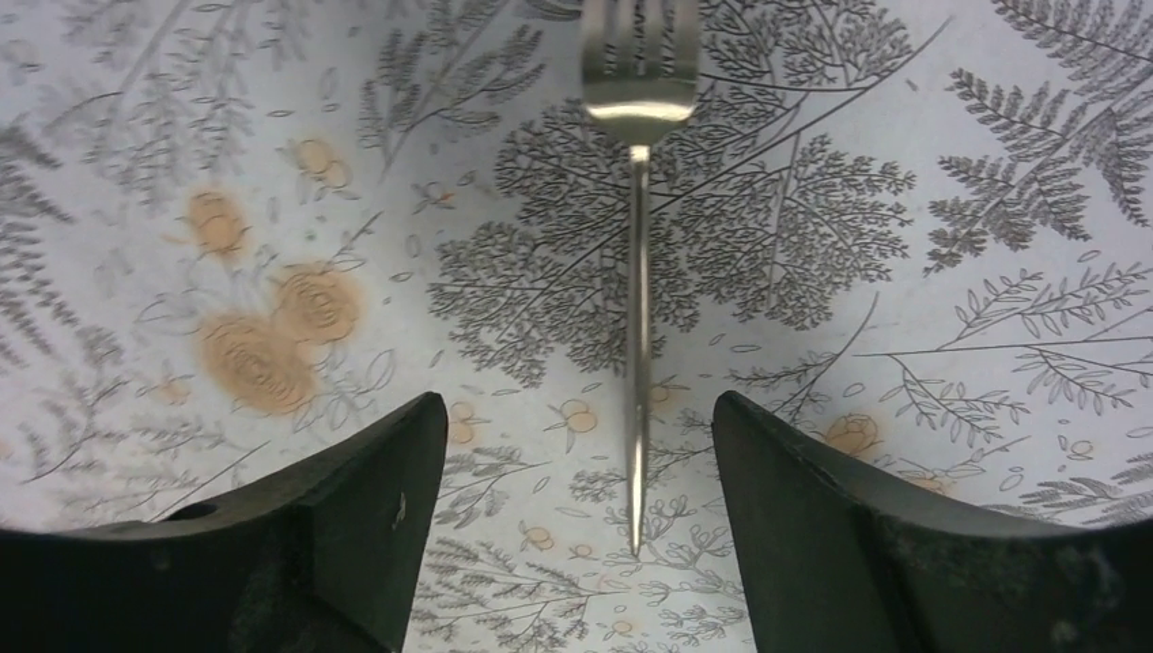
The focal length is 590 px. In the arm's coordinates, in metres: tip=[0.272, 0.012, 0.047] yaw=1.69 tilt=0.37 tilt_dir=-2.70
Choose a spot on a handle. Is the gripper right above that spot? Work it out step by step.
Handle: pixel (638, 346)
Where the gripper would land: (597, 318)
Gap right in the image ≈ 0.013 m
Gap up in the image ≈ -0.009 m
Image right, in the arm's axes = (cos(yaw), sin(yaw)) = (cos(1.69), sin(1.69)) = (-0.119, 0.993)
Image up, in the arm's axes = (-sin(yaw), cos(yaw)) = (-0.993, -0.119)
Move = gap right · image right + gap up · image up = 0.013 · (-0.119, 0.993) + (-0.009) · (-0.993, -0.119) = (0.007, 0.014) m
Target = tip + move = (0.272, 0.012) + (0.007, 0.014) = (0.279, 0.026) m
Distance to move = √(0.007² + 0.014²) = 0.016 m
Lined up (within 0.02 m)? 0.016 < 0.02, so yes
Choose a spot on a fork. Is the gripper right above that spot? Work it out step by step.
Fork: pixel (638, 89)
Where the gripper would land: (597, 318)
Gap right in the image ≈ 0.011 m
Gap up in the image ≈ 0.071 m
Image right, in the arm's axes = (cos(yaw), sin(yaw)) = (cos(1.69), sin(1.69)) = (-0.119, 0.993)
Image up, in the arm's axes = (-sin(yaw), cos(yaw)) = (-0.993, -0.119)
Move = gap right · image right + gap up · image up = 0.011 · (-0.119, 0.993) + 0.071 · (-0.993, -0.119) = (-0.072, 0.002) m
Target = tip + move = (0.272, 0.012) + (-0.072, 0.002) = (0.200, 0.014) m
Distance to move = √((-0.072)² + 0.002²) = 0.072 m
Lined up (within 0.02 m)? 0.072 ≥ 0.02, so no
